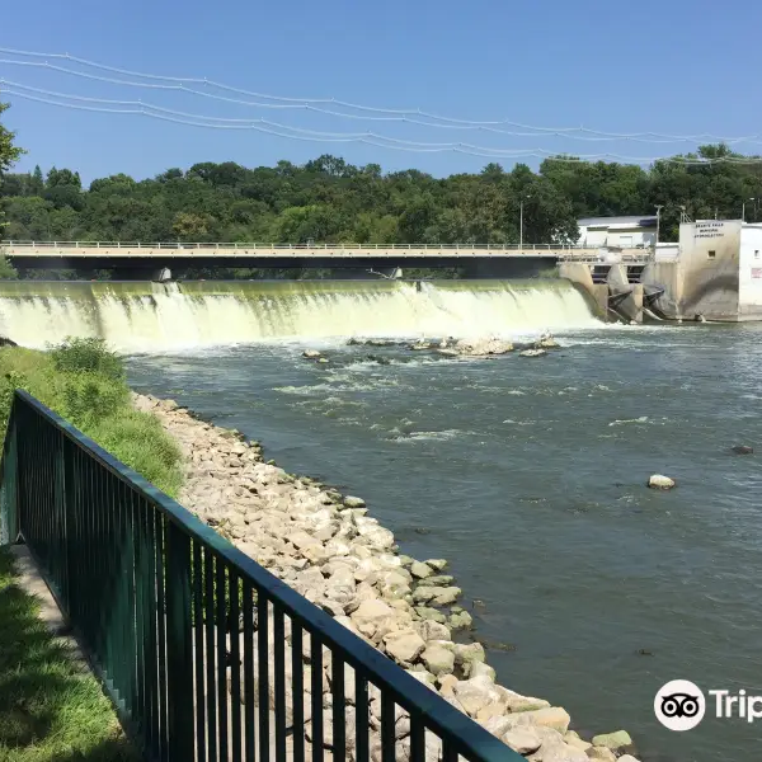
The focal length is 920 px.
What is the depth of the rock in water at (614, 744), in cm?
737.1
